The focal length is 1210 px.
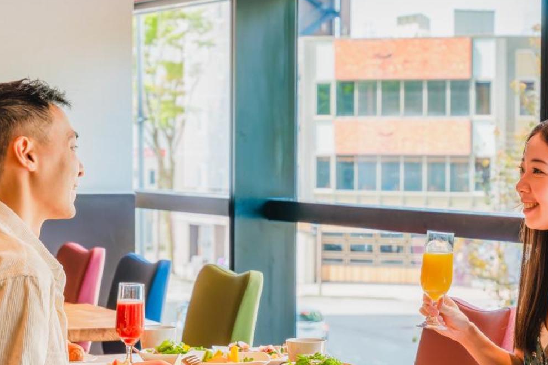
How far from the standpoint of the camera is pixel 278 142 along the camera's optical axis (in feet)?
17.4

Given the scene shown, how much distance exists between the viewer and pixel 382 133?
4737 millimetres

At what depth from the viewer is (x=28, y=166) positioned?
7.58ft

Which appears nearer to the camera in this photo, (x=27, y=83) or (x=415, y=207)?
(x=27, y=83)

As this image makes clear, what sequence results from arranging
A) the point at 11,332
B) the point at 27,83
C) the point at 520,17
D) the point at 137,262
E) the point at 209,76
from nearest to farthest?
the point at 11,332, the point at 27,83, the point at 520,17, the point at 137,262, the point at 209,76

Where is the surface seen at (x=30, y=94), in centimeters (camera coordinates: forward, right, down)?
(237, -46, -17)

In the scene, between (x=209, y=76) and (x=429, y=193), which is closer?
(x=429, y=193)

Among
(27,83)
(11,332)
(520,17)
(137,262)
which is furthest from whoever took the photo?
(137,262)

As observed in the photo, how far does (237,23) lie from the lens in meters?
5.18

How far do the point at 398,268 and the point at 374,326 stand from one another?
32cm

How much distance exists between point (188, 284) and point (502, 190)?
2.35 meters

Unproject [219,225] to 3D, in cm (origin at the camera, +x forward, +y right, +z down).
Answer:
(572, -25, 20)

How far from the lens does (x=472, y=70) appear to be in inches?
167

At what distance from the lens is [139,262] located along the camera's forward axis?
15.6ft

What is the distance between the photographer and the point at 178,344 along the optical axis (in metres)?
2.88

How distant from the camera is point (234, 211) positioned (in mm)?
5192

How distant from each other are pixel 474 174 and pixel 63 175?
216 cm

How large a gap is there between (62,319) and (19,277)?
0.75 ft

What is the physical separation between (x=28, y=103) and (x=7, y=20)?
3.54 metres

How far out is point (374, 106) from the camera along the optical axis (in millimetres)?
4792

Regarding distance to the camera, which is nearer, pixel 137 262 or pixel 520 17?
pixel 520 17

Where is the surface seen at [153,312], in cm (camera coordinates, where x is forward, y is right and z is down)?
(432, -43, 46)

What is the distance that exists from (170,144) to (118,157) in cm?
31
